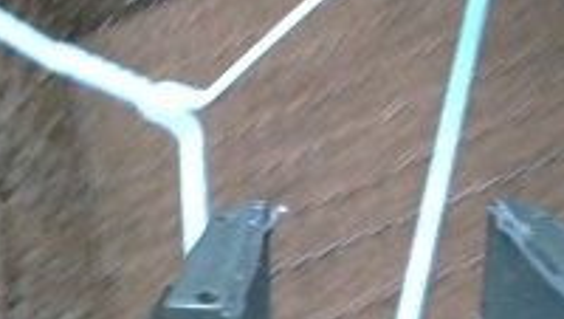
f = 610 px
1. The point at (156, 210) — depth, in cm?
About 29.2 cm
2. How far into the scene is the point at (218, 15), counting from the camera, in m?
About 0.348 m
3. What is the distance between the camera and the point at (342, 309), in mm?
About 245 mm
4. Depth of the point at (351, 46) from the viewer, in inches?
About 12.4 in
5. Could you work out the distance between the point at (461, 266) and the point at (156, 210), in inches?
About 5.6 in
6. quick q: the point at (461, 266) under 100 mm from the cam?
No
